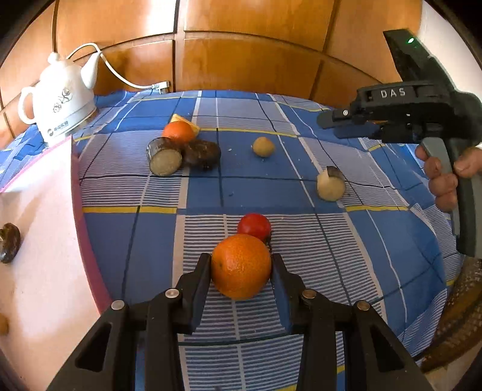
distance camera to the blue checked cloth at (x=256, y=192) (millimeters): 187
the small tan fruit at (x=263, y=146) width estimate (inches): 1
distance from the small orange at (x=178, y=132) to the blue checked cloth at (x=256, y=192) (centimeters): 11
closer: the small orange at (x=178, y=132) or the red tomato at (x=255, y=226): red tomato
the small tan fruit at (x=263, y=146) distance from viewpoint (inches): 9
